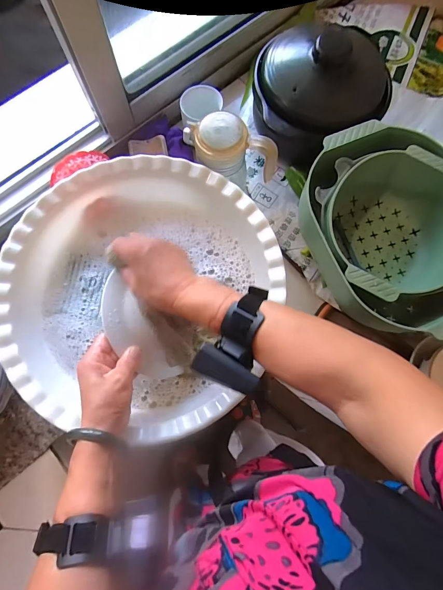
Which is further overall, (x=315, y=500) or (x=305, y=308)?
(x=305, y=308)

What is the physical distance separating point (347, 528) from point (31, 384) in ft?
1.234

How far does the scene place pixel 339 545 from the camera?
164mm

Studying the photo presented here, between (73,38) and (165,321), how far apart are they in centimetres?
38.4

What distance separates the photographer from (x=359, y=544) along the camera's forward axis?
0.159 metres

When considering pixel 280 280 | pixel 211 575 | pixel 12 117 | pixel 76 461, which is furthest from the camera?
pixel 12 117

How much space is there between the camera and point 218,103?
0.578 m

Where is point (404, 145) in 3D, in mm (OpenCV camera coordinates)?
(259, -211, 461)

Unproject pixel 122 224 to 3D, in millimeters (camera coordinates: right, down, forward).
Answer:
(-158, -113, 520)

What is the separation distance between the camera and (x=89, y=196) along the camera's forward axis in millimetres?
488

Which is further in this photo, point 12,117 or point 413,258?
point 12,117

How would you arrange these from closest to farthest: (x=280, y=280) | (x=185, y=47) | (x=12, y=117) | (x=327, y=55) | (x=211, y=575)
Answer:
(x=211, y=575) → (x=280, y=280) → (x=327, y=55) → (x=185, y=47) → (x=12, y=117)

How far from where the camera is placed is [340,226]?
1.716ft

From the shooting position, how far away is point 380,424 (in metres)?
0.231

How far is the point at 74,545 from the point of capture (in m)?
0.277

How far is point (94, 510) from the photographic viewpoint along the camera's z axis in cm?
30.4

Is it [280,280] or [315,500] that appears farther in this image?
[280,280]

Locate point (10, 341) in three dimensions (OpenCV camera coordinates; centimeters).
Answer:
(-26.9, 5.9, 41.6)

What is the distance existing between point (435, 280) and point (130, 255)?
407 millimetres

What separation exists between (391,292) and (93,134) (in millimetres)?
585

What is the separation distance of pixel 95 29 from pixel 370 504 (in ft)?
1.947

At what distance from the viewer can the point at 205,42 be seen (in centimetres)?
58.8

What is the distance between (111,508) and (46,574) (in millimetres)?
65
